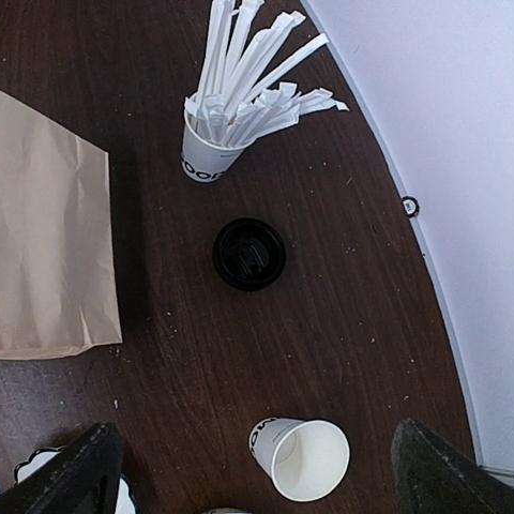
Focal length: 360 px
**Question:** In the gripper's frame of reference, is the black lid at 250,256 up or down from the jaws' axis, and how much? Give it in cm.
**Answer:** Down by 9.7 centimetres.

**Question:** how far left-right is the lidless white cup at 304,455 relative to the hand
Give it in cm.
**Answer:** Right by 5.5 centimetres.

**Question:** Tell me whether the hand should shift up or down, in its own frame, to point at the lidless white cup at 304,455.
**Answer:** Down.

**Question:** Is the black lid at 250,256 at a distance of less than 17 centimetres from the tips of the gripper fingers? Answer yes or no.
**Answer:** No.

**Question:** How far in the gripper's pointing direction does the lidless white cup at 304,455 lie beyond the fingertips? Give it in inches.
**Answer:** Around 6.8 inches.

